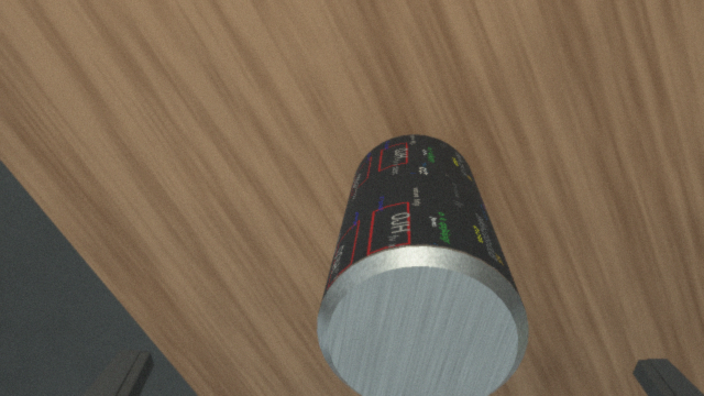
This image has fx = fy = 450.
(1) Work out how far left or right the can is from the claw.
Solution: Right by 1.0 cm
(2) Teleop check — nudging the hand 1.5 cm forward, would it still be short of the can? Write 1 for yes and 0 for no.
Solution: 1
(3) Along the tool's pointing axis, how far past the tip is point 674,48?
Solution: 14.5 cm
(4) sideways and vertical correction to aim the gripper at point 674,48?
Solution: Right by 14.0 cm, up by 4.2 cm
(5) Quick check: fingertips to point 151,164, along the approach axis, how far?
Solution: 16.9 cm
